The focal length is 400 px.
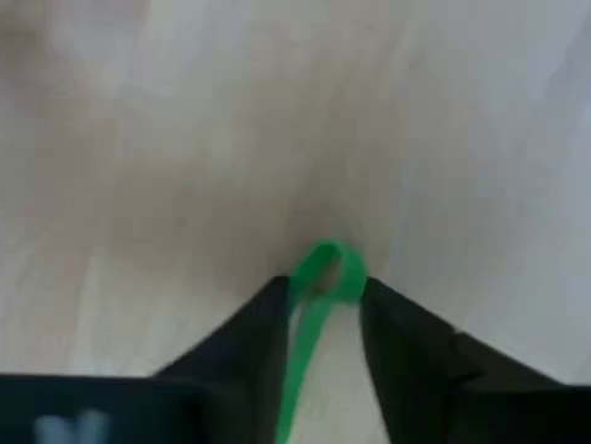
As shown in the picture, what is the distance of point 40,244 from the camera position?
0.092 metres

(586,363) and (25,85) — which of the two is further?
(586,363)

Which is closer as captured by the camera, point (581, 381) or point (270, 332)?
point (270, 332)

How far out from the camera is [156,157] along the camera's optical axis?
0.287 feet

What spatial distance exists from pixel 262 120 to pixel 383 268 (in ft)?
0.146

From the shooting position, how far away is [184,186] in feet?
0.293

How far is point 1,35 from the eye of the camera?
7.9cm

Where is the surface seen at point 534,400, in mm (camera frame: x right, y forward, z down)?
(25, 42, 18)

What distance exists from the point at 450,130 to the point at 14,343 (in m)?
0.120

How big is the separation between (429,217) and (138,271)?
0.070 m

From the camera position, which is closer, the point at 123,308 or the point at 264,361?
the point at 264,361

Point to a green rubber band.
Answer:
(319,296)

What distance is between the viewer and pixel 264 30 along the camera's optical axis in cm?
8.1

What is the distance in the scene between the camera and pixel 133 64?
8.2 centimetres

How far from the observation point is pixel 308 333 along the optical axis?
10.1 cm

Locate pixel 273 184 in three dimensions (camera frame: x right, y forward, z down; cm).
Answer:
(-0.5, 9.0, -0.8)

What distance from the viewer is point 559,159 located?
90mm
